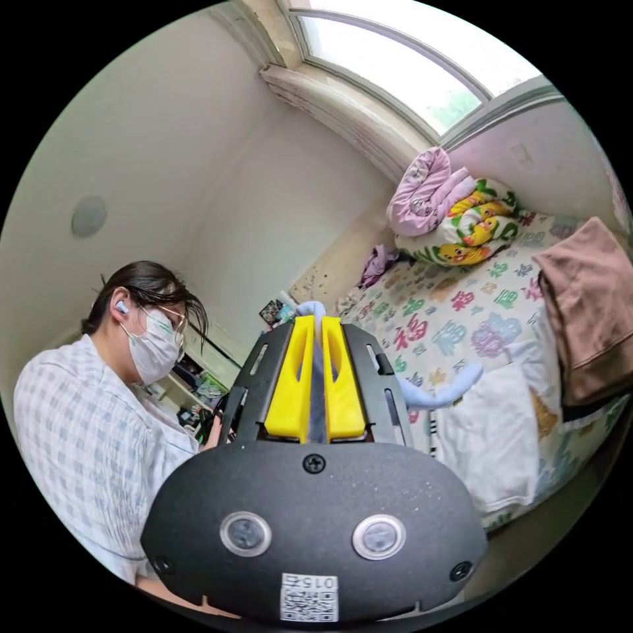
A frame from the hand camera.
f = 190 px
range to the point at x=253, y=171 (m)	2.18
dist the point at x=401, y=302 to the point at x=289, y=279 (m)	2.01
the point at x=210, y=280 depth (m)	3.17
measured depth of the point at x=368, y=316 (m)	1.93
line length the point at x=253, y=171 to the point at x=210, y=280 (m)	2.10
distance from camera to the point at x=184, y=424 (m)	2.40
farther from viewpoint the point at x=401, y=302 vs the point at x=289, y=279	point at x=289, y=279
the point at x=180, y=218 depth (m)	2.39
